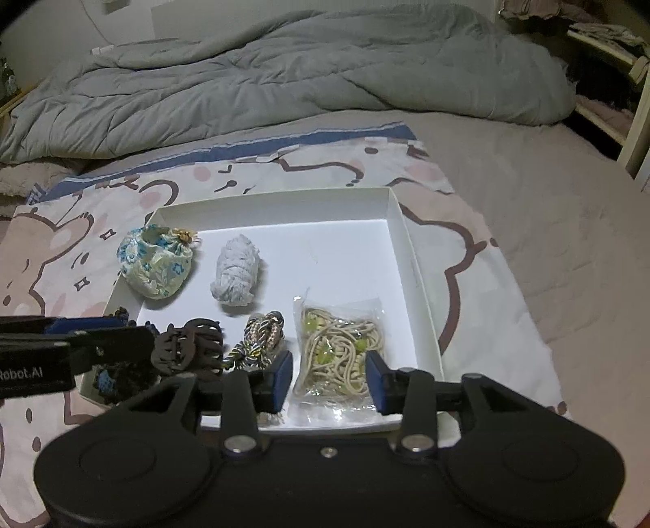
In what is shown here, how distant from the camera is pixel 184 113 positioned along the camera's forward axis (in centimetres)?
57.0

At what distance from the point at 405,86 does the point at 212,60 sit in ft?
1.914

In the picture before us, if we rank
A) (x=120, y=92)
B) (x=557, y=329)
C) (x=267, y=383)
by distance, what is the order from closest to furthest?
(x=267, y=383) → (x=557, y=329) → (x=120, y=92)

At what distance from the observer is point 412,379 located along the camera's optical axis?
0.296 feet

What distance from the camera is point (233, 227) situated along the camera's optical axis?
1.254 feet

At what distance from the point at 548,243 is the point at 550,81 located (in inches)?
26.88

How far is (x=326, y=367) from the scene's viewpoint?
227 millimetres

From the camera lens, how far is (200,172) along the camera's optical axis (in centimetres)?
46.7

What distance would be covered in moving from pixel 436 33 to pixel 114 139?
100.0 centimetres

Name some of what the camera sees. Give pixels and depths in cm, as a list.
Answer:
- shallow white box (410, 260): 28.5 cm
- rumpled grey duvet (284, 81): 59.5 cm

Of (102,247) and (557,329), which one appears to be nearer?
(557,329)

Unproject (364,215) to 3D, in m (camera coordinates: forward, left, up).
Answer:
(0.378, -0.042, 0.085)

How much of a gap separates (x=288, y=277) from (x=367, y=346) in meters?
0.130

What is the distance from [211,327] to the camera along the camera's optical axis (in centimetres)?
26.2

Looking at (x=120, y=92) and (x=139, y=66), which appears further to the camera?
(x=139, y=66)

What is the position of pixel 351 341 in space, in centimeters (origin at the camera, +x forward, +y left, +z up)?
(24.1, -1.6, -4.8)

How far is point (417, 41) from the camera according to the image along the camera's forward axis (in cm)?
69.1

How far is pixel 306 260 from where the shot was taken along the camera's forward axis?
1.122 ft
